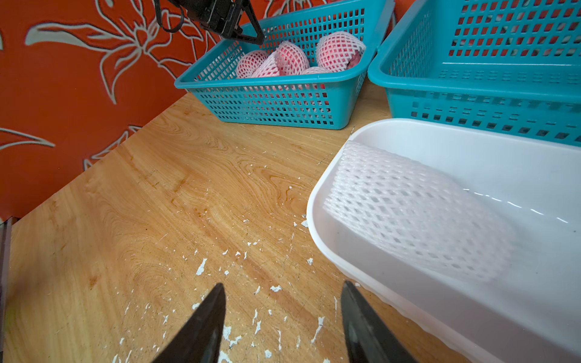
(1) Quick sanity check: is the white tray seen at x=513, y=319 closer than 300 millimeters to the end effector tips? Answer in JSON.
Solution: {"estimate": true}
